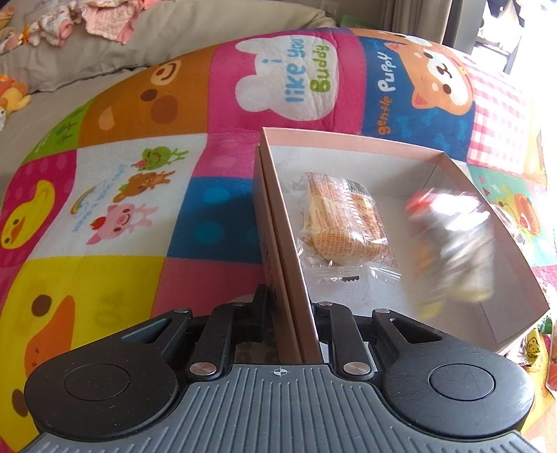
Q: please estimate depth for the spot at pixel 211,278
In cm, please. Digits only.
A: 17.0
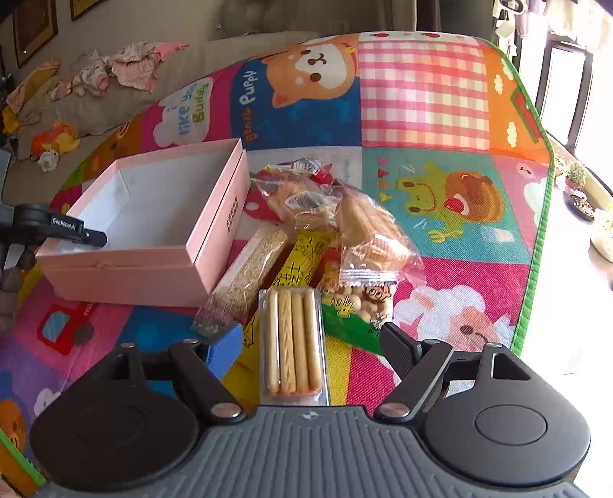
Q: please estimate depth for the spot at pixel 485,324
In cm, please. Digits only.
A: 20.3
